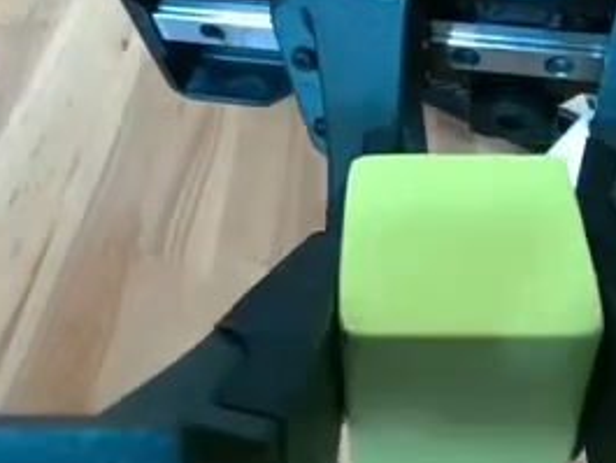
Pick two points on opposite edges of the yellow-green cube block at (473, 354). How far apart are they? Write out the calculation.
Real size ≈ 2.8 cm
Opposite edges: (345, 354), (593, 354)
Size in pixels = 593 − 345 = 248 px
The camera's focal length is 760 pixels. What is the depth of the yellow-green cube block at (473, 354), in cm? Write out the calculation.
Depth = focal length × real size / size in pixels = 760 × 2.8 / 248 = 8.6 cm
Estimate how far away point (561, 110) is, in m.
0.188
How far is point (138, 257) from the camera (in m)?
0.422
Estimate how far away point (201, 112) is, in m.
0.529
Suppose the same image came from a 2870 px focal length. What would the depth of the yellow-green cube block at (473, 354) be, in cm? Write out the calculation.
Depth = focal length × real size / size in pixels = 2870 × 2.8 / 248 = 32.4 cm
